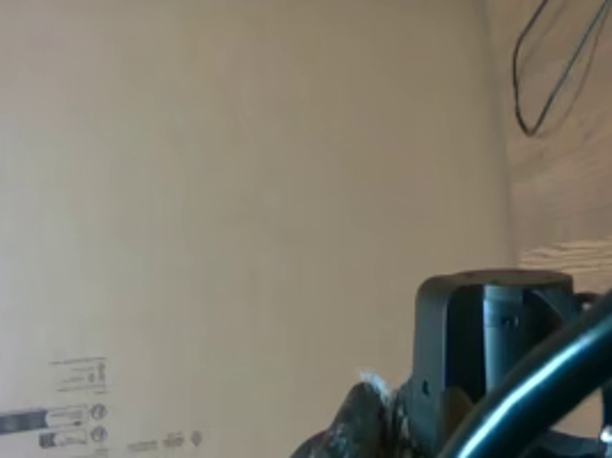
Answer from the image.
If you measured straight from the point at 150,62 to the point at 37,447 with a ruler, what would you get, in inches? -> ~16.7 inches
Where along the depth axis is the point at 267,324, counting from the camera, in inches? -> ~35.4 inches
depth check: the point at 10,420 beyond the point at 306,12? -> No
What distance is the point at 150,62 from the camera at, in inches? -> ~34.9 inches
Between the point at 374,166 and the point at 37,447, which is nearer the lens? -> The point at 37,447
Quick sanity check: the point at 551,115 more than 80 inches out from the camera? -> No
